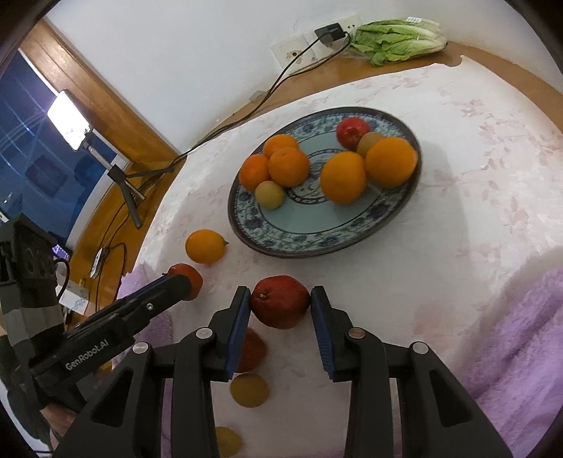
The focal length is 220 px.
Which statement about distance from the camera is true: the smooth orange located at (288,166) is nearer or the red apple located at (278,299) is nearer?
the red apple is nearer
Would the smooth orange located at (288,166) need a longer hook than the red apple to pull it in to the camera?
yes
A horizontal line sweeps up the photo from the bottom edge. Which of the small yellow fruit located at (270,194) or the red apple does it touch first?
the red apple
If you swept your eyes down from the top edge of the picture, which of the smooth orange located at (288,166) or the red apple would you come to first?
the smooth orange
